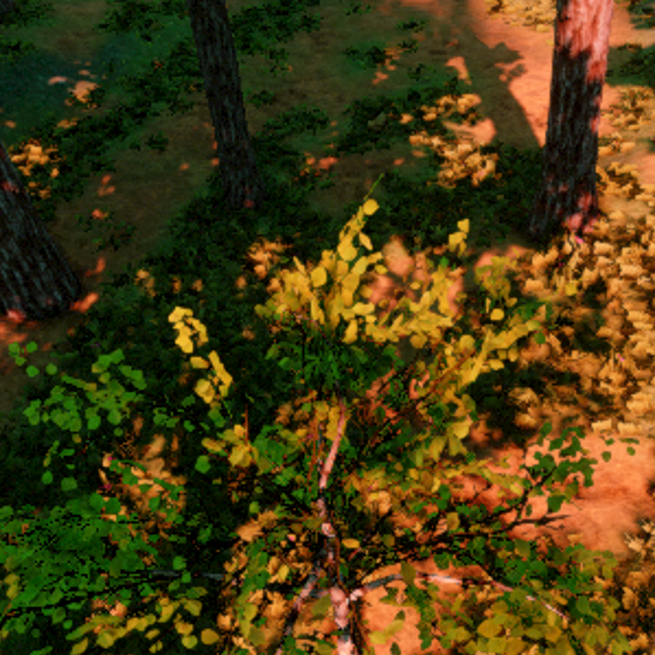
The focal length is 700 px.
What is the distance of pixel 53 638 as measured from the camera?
799 cm

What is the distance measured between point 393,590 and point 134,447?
19.3ft

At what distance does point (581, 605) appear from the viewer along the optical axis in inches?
161

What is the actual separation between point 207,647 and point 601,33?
29.9 feet

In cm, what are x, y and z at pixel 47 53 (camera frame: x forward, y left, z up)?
(1726, 668, 658)

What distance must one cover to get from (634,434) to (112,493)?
6705 mm

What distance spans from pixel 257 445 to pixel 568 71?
23.7ft

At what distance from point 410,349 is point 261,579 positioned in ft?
24.9

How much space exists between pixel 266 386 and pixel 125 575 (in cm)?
555

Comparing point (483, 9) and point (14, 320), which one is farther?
point (483, 9)

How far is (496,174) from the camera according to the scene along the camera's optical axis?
43.2 ft

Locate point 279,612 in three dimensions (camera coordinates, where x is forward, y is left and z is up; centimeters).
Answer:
(790, 52, -320)

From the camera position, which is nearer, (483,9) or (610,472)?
(610,472)

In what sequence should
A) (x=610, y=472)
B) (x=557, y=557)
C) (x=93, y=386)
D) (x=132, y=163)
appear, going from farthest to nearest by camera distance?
(x=132, y=163), (x=610, y=472), (x=93, y=386), (x=557, y=557)

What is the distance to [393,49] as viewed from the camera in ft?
57.3

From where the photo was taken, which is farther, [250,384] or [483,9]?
[483,9]

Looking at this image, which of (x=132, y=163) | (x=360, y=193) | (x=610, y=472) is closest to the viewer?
(x=610, y=472)

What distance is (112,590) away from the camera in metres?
4.34

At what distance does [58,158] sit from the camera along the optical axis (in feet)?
49.5

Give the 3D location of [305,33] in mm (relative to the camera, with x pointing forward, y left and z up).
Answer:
(18435, 522, 7681)

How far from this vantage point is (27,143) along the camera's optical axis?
618 inches

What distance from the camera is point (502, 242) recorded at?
1185 centimetres

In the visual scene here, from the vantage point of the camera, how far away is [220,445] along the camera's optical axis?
483 cm
